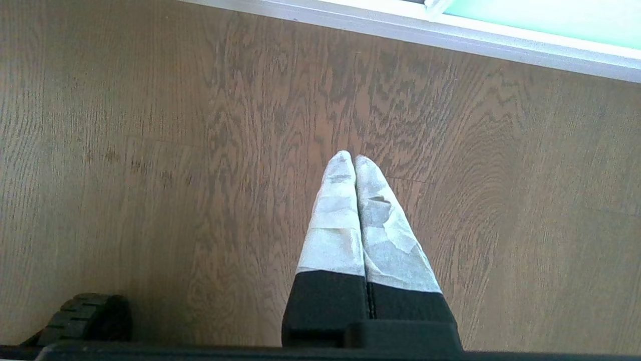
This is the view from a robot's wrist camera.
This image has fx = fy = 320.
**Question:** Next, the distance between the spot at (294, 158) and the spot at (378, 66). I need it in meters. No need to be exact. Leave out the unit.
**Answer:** 0.20

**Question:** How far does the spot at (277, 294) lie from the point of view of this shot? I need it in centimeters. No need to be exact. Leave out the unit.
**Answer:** 55

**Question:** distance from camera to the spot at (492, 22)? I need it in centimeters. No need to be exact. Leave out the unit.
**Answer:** 42

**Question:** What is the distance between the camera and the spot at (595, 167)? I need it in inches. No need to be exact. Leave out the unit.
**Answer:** 21

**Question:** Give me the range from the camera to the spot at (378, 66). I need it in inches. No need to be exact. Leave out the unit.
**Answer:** 20

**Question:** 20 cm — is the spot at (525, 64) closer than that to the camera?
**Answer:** No

